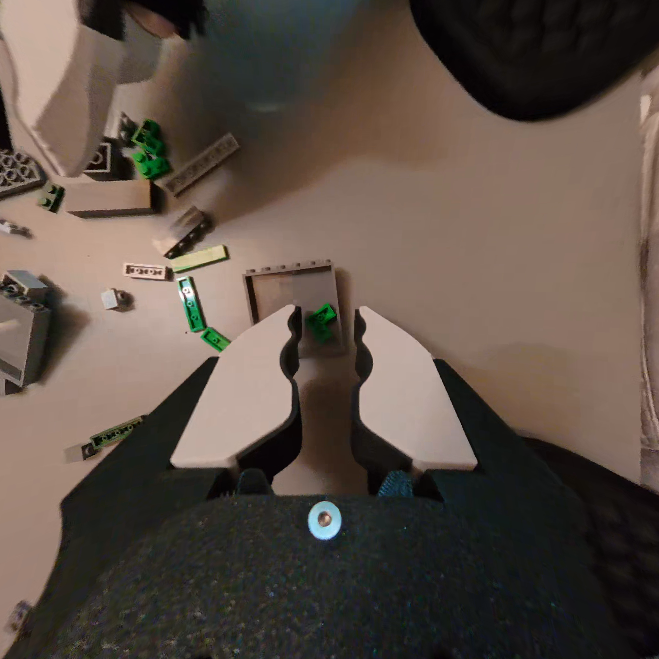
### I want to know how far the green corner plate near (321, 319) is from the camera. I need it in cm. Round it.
15 cm.

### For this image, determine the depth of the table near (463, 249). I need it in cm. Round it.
16 cm.

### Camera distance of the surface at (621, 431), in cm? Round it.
15 cm.

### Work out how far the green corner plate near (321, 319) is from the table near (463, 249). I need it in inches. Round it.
4 in.

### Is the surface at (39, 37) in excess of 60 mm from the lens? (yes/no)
Yes.

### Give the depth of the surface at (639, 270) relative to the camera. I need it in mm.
154 mm.

